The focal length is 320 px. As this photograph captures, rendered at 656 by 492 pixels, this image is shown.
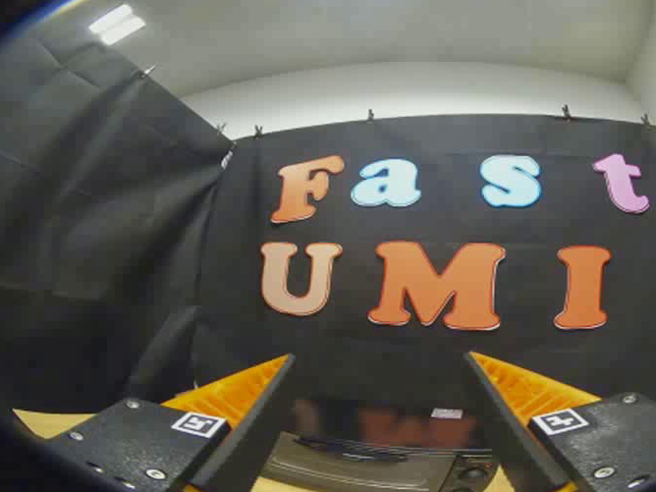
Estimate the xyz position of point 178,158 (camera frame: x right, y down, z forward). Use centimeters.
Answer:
(-66.6, -42.0, 121.1)

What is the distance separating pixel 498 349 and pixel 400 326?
12.13 inches

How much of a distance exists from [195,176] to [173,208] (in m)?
0.22

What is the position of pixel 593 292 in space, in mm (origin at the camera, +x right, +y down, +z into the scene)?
(783, 169, 688)

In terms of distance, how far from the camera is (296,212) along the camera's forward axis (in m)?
1.19

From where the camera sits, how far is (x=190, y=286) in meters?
1.25

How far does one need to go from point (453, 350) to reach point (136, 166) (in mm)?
1331

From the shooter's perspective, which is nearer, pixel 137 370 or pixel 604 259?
pixel 604 259

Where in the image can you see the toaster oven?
(379, 461)

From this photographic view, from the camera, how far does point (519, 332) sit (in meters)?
0.76

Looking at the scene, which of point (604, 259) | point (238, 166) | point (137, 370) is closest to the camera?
point (604, 259)

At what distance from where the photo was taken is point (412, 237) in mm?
978

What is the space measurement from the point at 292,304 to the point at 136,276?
625 millimetres

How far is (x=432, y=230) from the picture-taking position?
0.96 metres

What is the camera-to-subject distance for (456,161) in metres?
1.00

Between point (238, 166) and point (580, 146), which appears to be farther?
point (238, 166)

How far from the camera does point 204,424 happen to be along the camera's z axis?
0.08 metres

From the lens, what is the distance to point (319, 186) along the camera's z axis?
1188mm
